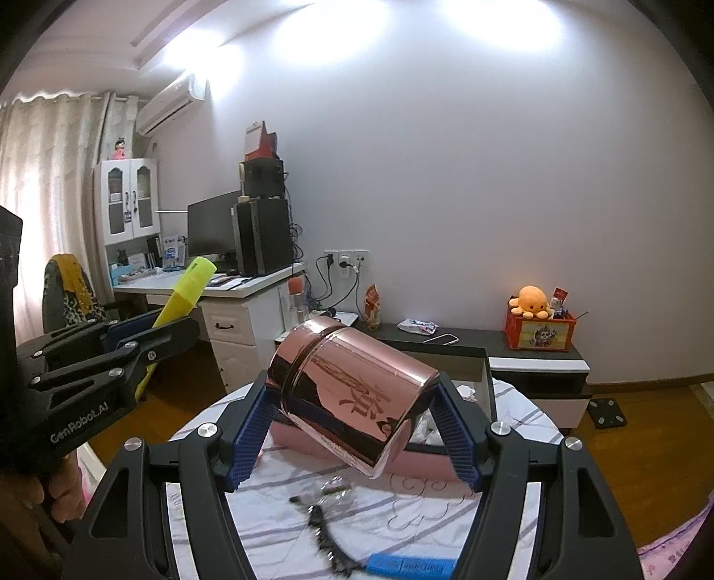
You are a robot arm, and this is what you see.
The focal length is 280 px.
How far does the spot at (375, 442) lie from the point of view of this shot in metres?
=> roughly 0.072m
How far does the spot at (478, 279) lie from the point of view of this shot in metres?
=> roughly 1.230m
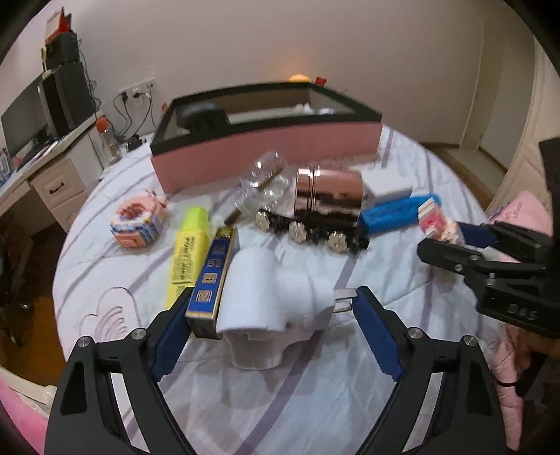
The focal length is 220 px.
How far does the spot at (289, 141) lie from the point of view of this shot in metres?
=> roughly 0.214m
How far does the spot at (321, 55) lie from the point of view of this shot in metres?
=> roughly 1.015m
